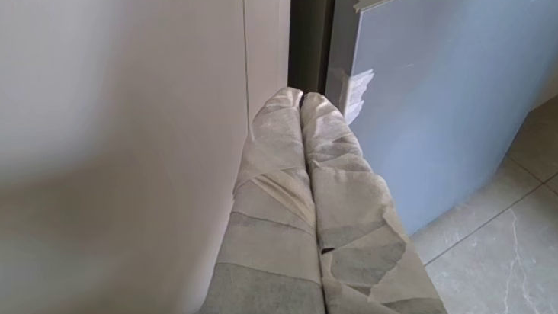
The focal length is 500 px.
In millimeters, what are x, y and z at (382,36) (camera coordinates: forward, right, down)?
(596, 122, -143)

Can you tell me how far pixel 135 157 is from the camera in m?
0.59

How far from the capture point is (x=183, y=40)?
0.52 metres

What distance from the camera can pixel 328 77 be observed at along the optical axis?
2.134ft

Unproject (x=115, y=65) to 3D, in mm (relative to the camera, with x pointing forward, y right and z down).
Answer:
(486, -163, -91)

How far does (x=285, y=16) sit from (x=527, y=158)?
1.06 meters

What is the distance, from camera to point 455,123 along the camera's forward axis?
90.4 centimetres

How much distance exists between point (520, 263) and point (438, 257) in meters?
0.19

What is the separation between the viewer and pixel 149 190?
2.113 ft

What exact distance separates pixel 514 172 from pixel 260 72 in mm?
999

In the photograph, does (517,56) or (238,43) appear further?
(517,56)

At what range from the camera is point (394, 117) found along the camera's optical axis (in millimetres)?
752

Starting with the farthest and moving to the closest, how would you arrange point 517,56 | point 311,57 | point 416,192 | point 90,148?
point 416,192 > point 517,56 > point 311,57 > point 90,148

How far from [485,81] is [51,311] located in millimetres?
774

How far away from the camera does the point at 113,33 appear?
1.514 ft

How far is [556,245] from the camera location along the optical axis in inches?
48.75

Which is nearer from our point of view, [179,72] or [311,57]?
[179,72]

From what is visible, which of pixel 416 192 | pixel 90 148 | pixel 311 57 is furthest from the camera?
pixel 416 192

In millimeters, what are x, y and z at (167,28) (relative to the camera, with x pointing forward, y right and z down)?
(497, -114, -130)

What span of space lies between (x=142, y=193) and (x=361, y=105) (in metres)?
0.31

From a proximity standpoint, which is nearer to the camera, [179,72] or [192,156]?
[179,72]

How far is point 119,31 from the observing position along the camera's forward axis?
464 mm

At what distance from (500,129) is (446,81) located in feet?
1.24
